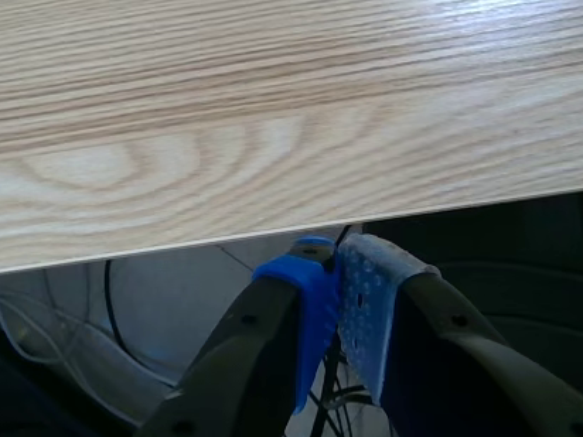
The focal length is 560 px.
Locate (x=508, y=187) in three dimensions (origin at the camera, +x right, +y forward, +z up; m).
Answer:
(0.065, 0.167, 0.009)

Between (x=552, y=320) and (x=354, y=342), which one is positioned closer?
(x=354, y=342)

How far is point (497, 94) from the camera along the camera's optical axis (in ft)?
0.55

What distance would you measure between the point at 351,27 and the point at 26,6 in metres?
0.10

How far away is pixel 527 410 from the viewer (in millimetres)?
67

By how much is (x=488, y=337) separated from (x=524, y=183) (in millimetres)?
96

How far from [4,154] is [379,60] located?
12.2 centimetres

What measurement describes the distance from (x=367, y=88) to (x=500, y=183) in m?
0.05

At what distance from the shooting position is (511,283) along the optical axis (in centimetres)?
39.5

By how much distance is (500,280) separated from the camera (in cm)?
39.6

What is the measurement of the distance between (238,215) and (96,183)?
0.05 meters

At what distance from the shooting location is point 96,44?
0.582 ft

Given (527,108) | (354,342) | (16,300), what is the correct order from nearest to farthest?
(354,342)
(527,108)
(16,300)

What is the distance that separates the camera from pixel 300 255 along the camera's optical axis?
115 mm

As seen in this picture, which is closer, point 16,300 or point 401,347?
point 401,347

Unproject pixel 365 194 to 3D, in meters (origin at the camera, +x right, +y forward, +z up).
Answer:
(0.023, 0.170, 0.007)

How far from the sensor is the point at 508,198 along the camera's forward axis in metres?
0.17

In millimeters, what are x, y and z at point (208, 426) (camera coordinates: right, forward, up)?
(-10, 66, -25)

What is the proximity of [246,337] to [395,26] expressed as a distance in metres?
0.12

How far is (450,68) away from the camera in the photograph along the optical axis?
0.17 m

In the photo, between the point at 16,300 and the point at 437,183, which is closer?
the point at 437,183

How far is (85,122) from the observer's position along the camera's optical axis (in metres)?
0.18

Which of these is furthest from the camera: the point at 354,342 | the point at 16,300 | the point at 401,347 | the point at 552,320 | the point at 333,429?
the point at 16,300
